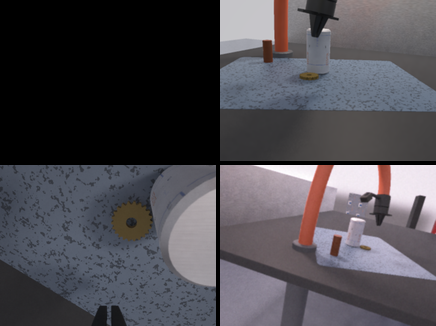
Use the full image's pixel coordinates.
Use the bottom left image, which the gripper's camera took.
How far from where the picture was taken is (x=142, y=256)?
0.234 metres

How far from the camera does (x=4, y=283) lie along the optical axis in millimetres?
311

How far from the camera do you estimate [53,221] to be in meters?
0.232

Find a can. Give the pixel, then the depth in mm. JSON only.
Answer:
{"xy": [210, 222], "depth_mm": 80}

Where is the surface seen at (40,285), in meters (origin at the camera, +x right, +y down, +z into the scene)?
(-0.124, 0.074, 0.298)

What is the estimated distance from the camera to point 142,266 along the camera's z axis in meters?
0.242

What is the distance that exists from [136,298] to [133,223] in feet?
0.433

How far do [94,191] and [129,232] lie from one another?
6.6cm

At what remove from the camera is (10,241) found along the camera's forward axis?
0.261m

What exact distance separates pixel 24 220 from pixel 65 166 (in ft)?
0.325

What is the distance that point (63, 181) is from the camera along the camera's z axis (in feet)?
0.673

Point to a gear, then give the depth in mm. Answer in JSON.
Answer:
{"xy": [134, 213], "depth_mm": 201}

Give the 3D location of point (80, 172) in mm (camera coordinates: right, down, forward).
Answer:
(-32, -84, 197)

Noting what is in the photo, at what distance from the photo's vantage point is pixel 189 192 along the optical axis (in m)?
0.079

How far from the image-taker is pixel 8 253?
274 millimetres
